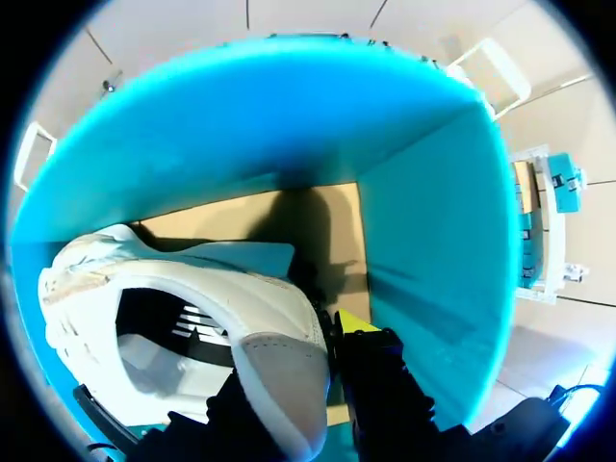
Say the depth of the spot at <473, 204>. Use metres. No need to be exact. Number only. 0.06
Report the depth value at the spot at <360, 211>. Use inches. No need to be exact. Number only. 7
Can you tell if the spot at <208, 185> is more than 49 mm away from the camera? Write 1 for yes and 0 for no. 1
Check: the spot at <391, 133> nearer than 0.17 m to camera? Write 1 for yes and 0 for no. 1
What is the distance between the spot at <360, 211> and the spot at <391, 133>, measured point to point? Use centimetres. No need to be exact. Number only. 10
